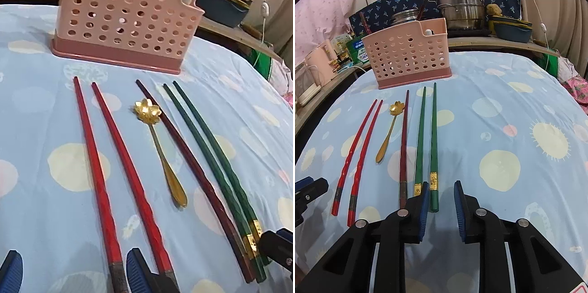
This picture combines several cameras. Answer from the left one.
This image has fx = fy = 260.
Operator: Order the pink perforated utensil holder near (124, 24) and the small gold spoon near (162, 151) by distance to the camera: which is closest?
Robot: Of the pink perforated utensil holder near (124, 24) and the small gold spoon near (162, 151), the camera is closer to the small gold spoon.
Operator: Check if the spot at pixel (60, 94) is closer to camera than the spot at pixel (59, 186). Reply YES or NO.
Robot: NO.
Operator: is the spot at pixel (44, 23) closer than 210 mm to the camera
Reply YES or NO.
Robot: NO.
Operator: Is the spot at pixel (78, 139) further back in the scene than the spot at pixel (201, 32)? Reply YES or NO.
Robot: NO.
